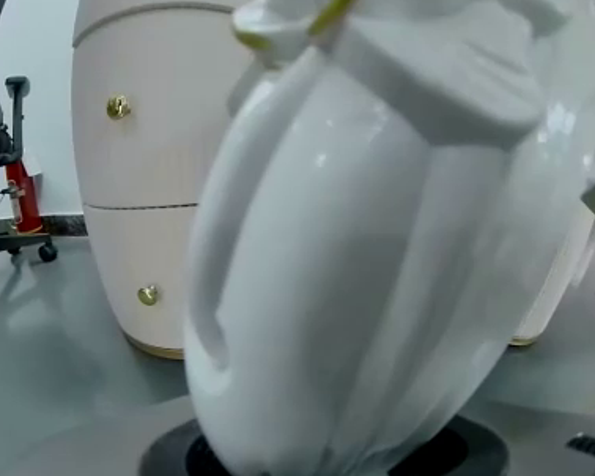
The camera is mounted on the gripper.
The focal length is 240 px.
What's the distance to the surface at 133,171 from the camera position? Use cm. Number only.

24.1

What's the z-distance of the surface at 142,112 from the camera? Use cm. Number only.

21.9

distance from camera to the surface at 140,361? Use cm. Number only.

33.0

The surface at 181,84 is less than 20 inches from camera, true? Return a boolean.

true

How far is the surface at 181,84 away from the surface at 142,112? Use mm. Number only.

52

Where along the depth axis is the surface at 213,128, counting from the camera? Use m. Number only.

0.224

